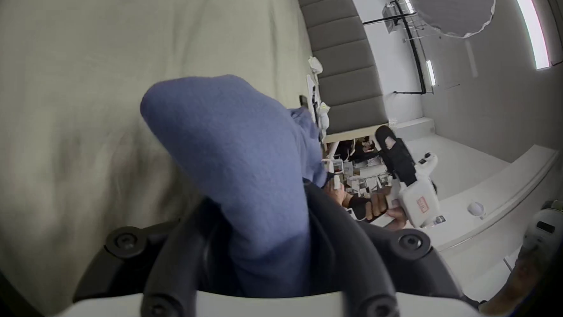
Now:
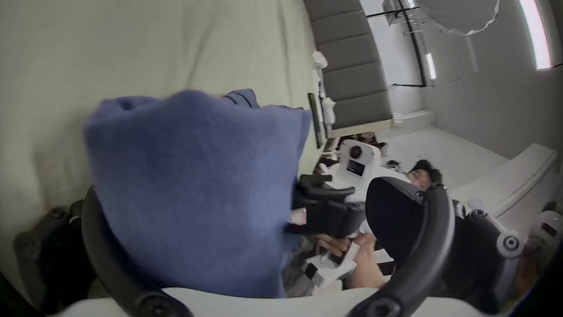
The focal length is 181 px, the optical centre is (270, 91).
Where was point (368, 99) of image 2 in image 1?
[363, 104]
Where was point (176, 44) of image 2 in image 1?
[166, 37]
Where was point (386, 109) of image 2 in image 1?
[381, 114]
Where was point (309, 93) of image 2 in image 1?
[301, 96]
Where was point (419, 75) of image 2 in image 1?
[419, 81]
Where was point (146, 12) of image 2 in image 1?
[144, 11]
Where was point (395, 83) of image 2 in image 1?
[395, 90]
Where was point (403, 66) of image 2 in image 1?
[402, 73]
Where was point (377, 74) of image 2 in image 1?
[372, 79]
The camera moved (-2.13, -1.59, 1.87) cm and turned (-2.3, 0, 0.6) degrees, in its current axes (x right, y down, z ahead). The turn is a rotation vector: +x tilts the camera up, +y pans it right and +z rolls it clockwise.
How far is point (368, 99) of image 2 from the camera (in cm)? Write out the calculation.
Match in image 1: (363, 104)
Lens distortion: too large to triangulate
Estimated depth: about 86.5 cm
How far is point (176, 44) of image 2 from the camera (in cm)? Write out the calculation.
Match in image 1: (166, 37)
Lens distortion: too large to triangulate
Estimated depth: about 9.4 cm
